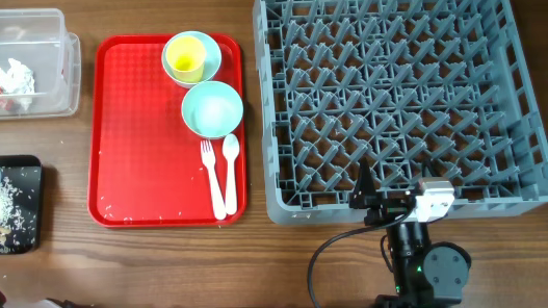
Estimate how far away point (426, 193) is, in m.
0.743
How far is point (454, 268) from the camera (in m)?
0.586
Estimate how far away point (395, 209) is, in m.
0.678
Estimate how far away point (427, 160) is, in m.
0.732
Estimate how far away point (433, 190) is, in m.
0.744
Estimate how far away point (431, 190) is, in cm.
74.4
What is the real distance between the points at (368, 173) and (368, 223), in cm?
7.6
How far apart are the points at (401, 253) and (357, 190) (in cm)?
11.5
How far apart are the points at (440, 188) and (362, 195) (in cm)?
12.1
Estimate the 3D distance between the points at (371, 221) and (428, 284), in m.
0.133
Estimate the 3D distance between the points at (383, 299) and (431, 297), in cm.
13.2
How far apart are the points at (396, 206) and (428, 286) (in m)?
0.125
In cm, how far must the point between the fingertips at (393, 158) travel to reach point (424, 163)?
4.9
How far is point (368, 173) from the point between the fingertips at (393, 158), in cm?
6.2
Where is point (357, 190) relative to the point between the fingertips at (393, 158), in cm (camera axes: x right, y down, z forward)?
-5.9, 5.0, -0.5
